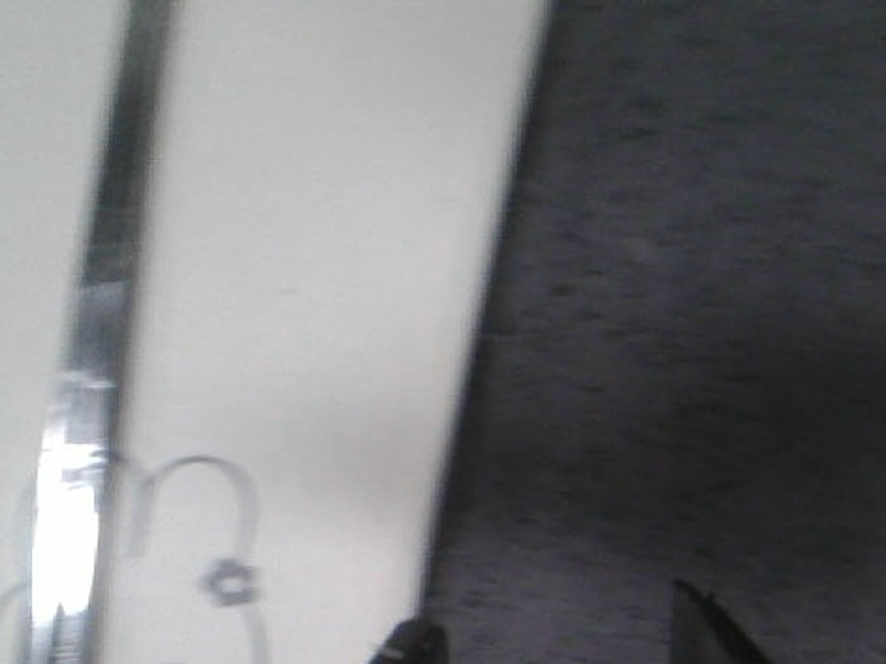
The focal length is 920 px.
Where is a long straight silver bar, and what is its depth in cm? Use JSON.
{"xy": [83, 418], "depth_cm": 20.0}
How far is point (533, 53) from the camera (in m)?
0.20
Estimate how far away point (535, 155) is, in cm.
20.4
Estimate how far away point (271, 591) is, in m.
0.21
